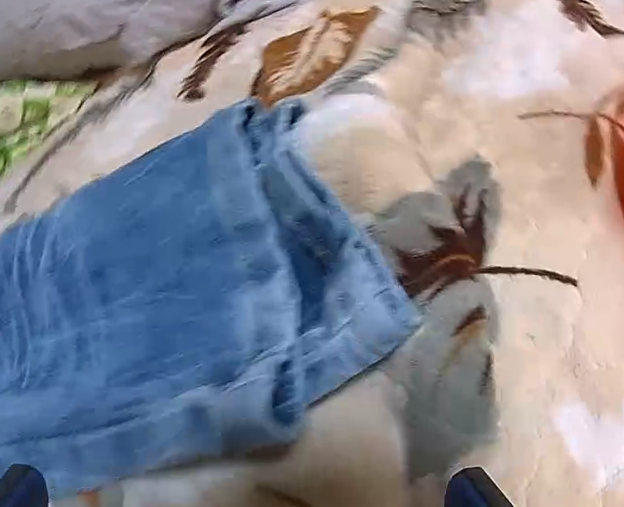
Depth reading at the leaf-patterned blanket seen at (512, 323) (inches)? 6.5 in
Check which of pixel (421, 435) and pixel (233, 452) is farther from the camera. pixel (233, 452)
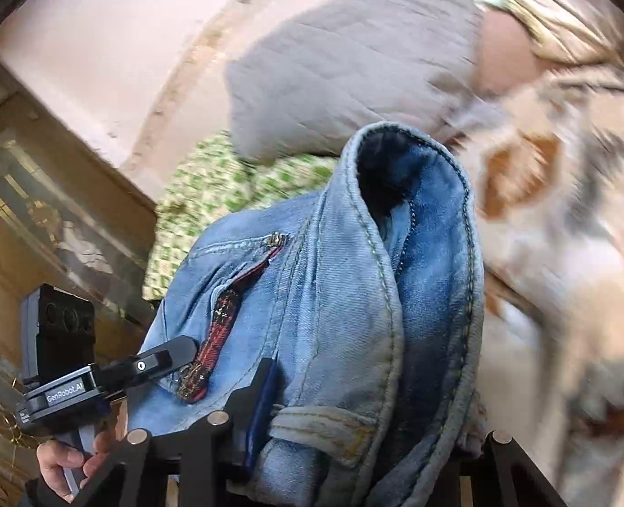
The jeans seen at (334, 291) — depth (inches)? 3.2 in
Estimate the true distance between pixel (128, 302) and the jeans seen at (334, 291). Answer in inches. 48.4 in
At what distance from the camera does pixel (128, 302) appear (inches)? 39.3 in
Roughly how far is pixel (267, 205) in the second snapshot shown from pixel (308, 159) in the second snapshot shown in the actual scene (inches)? 4.7 in
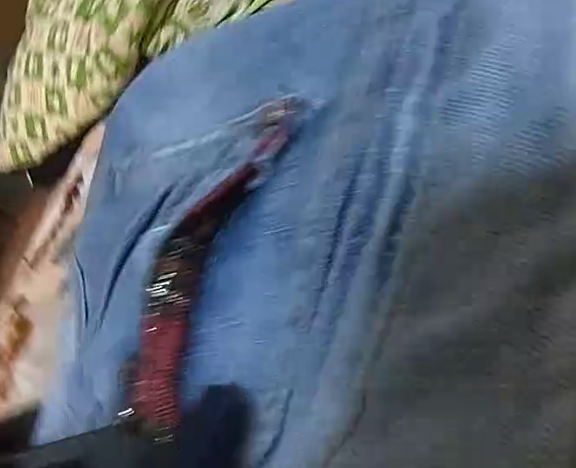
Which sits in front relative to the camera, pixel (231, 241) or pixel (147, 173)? pixel (231, 241)
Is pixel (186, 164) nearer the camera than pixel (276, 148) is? nope
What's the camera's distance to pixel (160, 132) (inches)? 7.0 in
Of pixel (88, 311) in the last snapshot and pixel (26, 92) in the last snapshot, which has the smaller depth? pixel (88, 311) in the last snapshot
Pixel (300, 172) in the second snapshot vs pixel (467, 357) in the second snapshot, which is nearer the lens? pixel (467, 357) in the second snapshot
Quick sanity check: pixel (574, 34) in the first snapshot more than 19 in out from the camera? nope
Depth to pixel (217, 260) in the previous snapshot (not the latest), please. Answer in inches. 6.2 in
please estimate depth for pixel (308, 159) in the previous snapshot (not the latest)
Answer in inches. 19.9 in
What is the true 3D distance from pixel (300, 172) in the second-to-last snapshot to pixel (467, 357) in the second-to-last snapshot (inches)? 19.5 in
